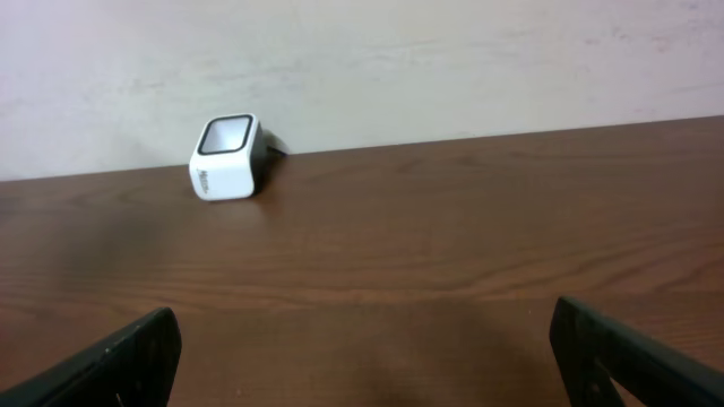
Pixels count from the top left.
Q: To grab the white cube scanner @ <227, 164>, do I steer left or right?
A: left
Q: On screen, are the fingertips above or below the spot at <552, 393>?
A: above
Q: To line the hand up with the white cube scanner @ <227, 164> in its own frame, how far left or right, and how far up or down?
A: left by 172 mm, down by 81 mm
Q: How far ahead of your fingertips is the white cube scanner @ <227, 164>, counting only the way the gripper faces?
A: 378 mm
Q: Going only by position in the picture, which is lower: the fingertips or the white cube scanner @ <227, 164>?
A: the fingertips
